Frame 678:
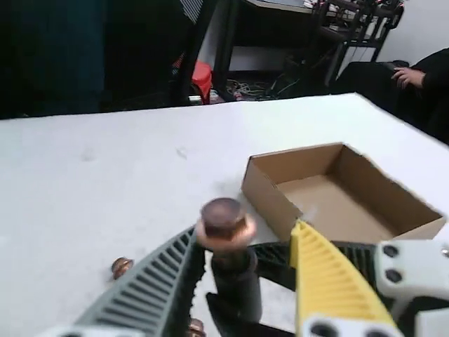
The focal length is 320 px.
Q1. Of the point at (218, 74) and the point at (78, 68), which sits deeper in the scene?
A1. The point at (218, 74).

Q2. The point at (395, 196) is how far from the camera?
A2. 40.6 centimetres.

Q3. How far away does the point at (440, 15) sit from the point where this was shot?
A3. 205.0 centimetres.

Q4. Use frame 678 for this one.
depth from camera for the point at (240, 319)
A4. 12.4 centimetres.

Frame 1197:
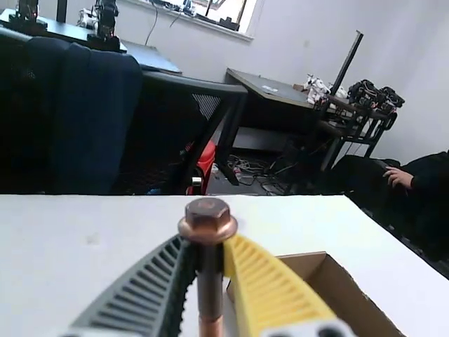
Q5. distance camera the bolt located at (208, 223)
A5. 11.4 centimetres.

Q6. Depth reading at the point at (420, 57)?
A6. 241.1 centimetres.

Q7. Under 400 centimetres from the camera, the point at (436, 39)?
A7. Yep.

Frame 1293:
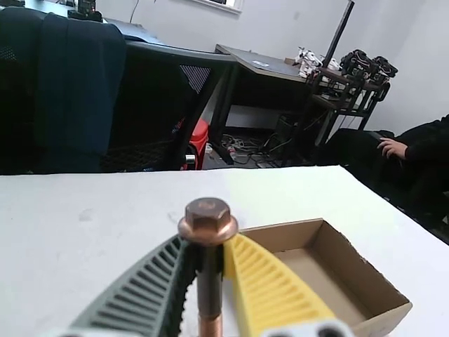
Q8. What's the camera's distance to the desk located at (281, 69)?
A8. 218.2 centimetres.

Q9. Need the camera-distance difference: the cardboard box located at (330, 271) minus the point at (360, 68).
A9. -152.0 centimetres.

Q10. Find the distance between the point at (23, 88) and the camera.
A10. 51.9 centimetres.

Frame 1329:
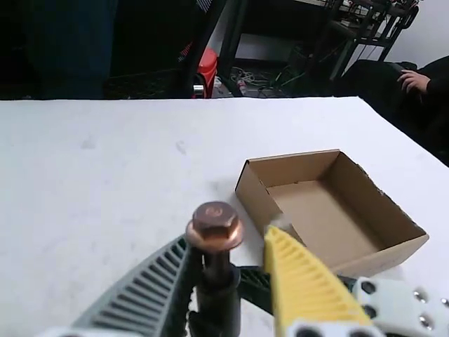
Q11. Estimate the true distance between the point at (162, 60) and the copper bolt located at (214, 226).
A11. 76.6 centimetres.

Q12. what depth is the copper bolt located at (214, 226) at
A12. 11.0 centimetres.

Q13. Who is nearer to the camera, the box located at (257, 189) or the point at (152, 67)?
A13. The box located at (257, 189).

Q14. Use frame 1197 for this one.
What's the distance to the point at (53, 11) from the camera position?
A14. 183.3 centimetres.

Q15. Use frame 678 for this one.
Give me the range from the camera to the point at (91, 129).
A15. 49.3 centimetres.

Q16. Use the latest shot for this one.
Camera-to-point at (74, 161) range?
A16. 38.8 centimetres.

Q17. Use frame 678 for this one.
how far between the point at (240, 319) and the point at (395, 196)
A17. 35.4 centimetres.

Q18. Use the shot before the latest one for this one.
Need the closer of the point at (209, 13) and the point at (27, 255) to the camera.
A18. The point at (27, 255).

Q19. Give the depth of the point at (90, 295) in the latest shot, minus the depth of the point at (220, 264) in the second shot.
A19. 15.7 centimetres.

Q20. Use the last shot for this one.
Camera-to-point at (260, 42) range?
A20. 251.7 centimetres.

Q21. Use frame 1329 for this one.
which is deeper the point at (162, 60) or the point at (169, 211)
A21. The point at (162, 60).

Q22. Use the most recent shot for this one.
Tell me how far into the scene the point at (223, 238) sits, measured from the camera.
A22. 11.0 centimetres.

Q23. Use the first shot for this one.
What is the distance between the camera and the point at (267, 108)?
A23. 66.6 centimetres.

